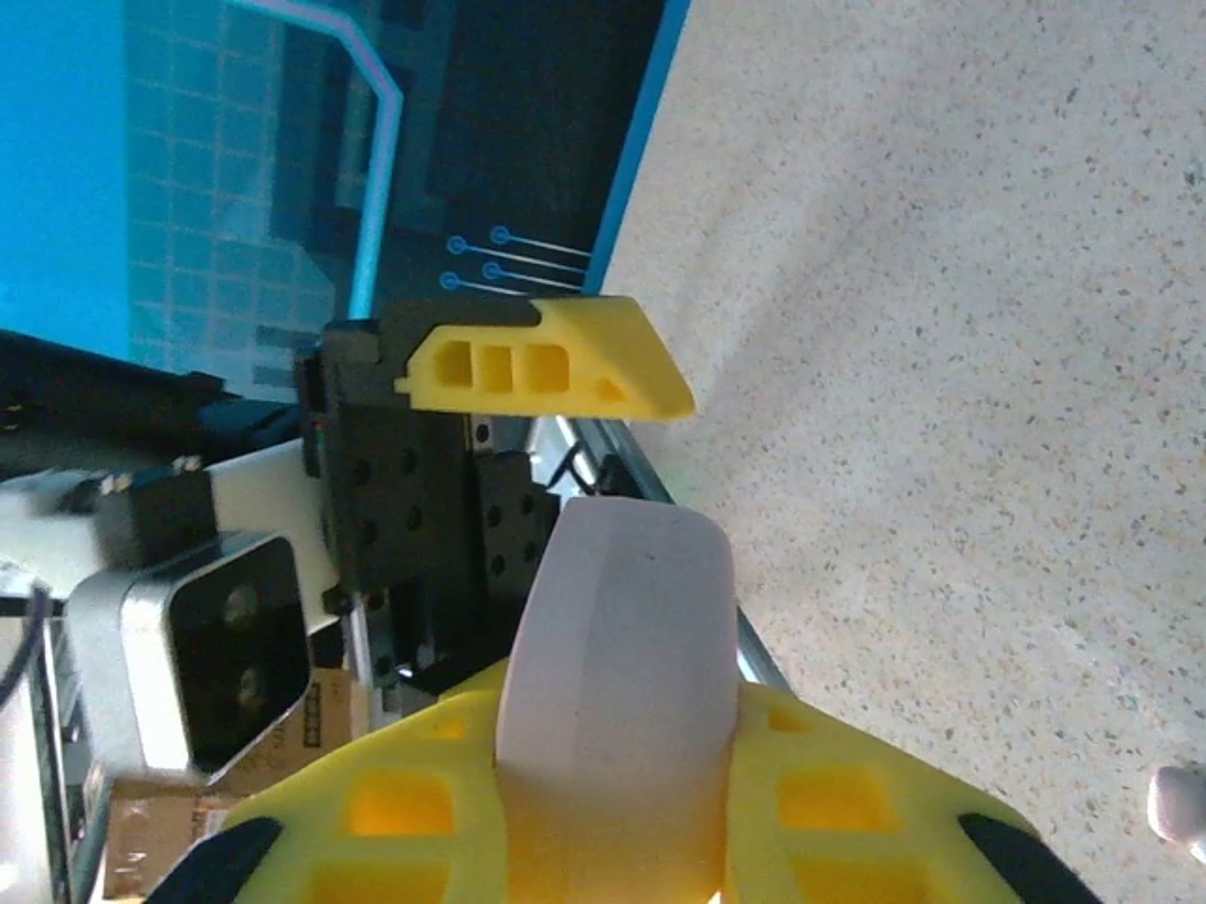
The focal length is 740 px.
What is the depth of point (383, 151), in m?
0.651
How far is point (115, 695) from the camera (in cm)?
13.8
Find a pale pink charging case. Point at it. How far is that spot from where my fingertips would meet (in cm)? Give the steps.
Where the fingertips would meet: pixel (616, 733), depth ≈ 9.3 cm
Pale pink charging case: pixel (620, 624), depth ≈ 8.2 cm
Ahead = object depth - fingertip depth = 8.2 - 9.3 = -1.1 cm
Right of the fingertips ≈ 0.0 cm
Down from the fingertips ≈ -1.6 cm
Total distance = √(ahead² + right² + down²) = √((-1.1)² + 0.0² + (-1.6)²) = 1.9 cm
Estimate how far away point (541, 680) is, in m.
0.078
